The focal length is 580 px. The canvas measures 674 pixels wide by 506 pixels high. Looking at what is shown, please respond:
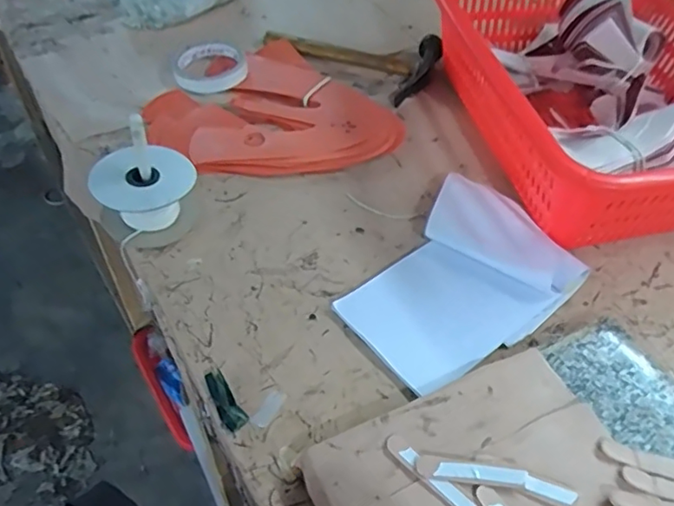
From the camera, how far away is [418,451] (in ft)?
1.352

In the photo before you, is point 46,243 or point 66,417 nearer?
point 66,417

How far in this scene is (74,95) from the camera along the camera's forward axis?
2.284 feet

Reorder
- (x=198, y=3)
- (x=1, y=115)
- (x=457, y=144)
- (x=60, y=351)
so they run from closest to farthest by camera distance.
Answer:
(x=457, y=144), (x=198, y=3), (x=60, y=351), (x=1, y=115)

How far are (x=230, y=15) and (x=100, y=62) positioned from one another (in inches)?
7.63

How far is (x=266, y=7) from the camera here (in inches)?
33.47

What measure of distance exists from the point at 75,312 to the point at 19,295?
0.429 ft

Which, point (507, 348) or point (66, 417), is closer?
point (507, 348)

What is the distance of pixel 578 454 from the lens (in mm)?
412

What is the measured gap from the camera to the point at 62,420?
1175 mm

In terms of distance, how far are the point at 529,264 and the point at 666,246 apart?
180mm

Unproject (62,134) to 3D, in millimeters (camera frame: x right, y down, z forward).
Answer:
(-296, -128, 664)

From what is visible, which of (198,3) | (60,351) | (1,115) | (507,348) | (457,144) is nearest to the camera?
(507,348)

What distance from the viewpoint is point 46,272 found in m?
1.386

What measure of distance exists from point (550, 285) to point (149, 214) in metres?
0.371

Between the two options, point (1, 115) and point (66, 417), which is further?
point (1, 115)

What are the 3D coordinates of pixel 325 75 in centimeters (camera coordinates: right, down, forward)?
(-1.3, -22.4, 75.4)

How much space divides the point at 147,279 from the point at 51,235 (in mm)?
1046

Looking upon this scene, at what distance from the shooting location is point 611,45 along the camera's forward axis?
2.125 ft

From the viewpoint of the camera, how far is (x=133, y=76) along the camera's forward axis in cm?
74.0

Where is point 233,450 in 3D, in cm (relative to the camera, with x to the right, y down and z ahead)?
(-7.8, 15.0, 43.6)

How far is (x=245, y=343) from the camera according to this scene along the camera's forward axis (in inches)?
19.51

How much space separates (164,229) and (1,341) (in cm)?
97.0
